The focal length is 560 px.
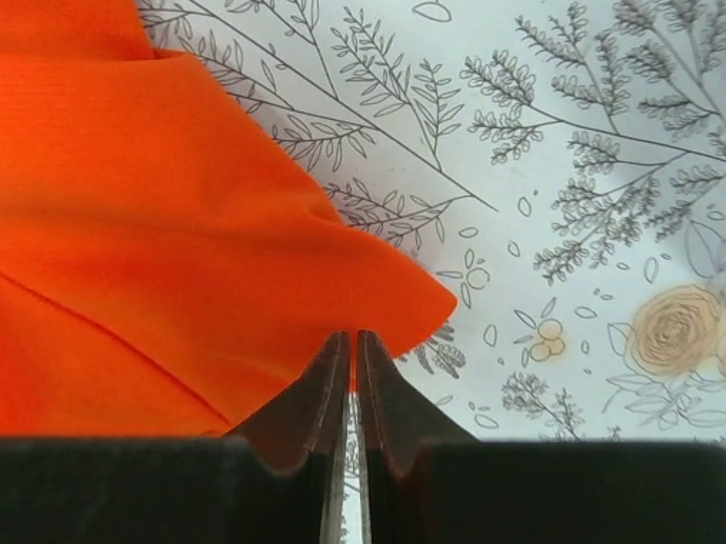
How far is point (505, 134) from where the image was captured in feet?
0.590

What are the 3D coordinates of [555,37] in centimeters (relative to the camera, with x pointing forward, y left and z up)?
(17.0, -5.8, 7.1)

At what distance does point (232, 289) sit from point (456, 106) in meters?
0.090

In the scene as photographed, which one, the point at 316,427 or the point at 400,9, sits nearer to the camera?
the point at 316,427

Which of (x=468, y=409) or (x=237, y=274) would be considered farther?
(x=468, y=409)

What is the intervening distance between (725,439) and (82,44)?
11.12 inches

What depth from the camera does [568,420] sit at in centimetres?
22.7

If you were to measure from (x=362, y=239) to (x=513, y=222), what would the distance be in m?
0.057

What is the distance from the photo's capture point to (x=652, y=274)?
205mm

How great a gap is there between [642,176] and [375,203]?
9.2 cm

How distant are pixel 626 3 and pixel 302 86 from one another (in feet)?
0.332

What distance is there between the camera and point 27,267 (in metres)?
0.164

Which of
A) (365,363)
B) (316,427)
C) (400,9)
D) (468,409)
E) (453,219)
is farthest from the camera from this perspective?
(468,409)

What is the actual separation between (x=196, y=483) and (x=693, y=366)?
23.9cm

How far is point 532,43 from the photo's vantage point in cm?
17.0

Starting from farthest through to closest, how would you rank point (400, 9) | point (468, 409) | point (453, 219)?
1. point (468, 409)
2. point (453, 219)
3. point (400, 9)

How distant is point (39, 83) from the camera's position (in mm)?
150

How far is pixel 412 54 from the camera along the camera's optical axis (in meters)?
0.168

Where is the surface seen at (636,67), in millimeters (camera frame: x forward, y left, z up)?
(176, -86, 64)

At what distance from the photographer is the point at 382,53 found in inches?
6.55

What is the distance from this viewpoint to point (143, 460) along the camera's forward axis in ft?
0.111

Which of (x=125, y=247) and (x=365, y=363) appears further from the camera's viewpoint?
(x=125, y=247)

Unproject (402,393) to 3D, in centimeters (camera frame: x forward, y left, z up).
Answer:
(10.1, -0.7, -2.2)
